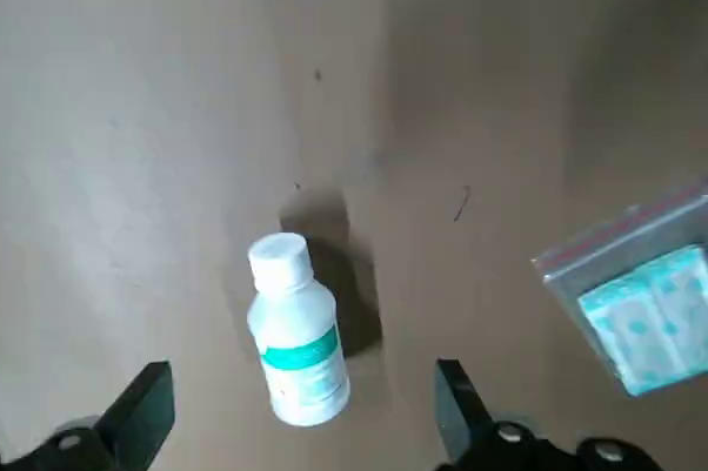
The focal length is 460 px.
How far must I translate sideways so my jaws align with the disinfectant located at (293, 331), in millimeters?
left: 11 millimeters
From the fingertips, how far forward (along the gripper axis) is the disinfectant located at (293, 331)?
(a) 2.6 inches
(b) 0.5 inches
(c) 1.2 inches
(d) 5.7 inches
(a)
